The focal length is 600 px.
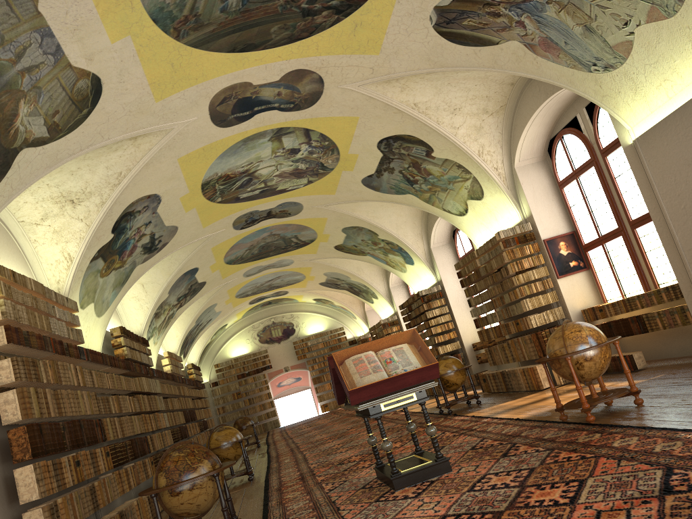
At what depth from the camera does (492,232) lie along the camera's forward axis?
54.6 feet

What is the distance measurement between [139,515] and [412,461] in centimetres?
603

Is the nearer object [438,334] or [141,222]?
[141,222]

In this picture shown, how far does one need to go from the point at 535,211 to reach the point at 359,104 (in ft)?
16.4

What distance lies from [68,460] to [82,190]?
5.30 meters

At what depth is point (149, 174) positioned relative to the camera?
42.2 ft

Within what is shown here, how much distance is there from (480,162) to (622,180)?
335 centimetres

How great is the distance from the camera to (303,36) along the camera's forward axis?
34.5 feet

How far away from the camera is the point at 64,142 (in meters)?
9.68

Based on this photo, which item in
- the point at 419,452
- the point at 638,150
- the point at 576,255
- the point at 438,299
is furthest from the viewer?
the point at 438,299

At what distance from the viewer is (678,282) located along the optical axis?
407 inches

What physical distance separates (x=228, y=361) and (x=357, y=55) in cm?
2850

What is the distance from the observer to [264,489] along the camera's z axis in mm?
11556

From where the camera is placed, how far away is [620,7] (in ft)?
28.8

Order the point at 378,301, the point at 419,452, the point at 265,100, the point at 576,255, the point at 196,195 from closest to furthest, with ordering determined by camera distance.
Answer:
the point at 419,452, the point at 265,100, the point at 576,255, the point at 196,195, the point at 378,301

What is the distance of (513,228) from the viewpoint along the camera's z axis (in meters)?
14.4

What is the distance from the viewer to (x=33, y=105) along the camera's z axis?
8434mm

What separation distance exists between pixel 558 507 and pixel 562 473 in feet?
3.59

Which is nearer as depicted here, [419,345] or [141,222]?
[419,345]

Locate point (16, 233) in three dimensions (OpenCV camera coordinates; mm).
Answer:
(-6648, -767, 12091)

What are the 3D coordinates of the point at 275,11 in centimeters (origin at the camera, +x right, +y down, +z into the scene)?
(-114, -420, 966)

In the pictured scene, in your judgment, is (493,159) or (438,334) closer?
(493,159)

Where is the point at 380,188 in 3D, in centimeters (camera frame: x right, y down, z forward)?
(103, -252, 1816)
